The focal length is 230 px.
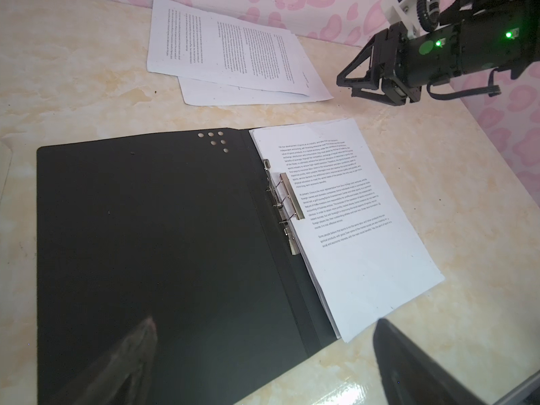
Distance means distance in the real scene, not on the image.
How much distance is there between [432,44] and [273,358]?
389 mm

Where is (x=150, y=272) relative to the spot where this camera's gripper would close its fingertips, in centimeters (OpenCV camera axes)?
(-12.3, 1.8, 14.3)

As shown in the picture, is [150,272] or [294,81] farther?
[294,81]

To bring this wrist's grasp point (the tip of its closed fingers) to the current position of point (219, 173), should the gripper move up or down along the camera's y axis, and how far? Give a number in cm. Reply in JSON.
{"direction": "up", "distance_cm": 8.7}

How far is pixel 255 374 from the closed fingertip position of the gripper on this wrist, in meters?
0.176

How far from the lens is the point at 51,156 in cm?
25.7

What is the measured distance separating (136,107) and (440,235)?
531mm

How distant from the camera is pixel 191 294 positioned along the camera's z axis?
0.788 ft

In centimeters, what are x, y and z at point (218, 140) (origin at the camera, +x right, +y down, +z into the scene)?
(-7.7, -8.6, 33.6)

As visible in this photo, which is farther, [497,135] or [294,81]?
[497,135]

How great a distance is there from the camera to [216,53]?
42.7 centimetres

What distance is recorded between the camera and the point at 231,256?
0.888 ft

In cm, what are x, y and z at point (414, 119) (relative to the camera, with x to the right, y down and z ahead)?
(34.2, -18.3, 54.8)

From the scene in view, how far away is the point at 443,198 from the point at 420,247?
15.0cm

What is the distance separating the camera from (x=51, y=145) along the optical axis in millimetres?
262

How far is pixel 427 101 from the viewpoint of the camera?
0.609 meters

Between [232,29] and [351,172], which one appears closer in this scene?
[351,172]

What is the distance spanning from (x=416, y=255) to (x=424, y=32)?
30.2 cm

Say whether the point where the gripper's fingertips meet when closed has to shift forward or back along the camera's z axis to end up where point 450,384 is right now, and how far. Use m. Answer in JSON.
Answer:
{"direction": "back", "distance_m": 0.031}

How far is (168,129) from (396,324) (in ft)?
1.322

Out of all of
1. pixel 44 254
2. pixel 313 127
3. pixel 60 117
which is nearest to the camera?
pixel 44 254

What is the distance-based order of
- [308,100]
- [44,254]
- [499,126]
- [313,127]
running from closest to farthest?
[44,254] → [313,127] → [308,100] → [499,126]

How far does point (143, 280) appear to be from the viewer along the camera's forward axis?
0.233 metres

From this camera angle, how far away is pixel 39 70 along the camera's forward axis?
0.301 metres

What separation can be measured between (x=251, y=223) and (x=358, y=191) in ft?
0.643

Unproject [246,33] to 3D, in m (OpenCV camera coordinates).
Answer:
(-0.051, -0.338, 0.484)

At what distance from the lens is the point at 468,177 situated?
20.16 inches
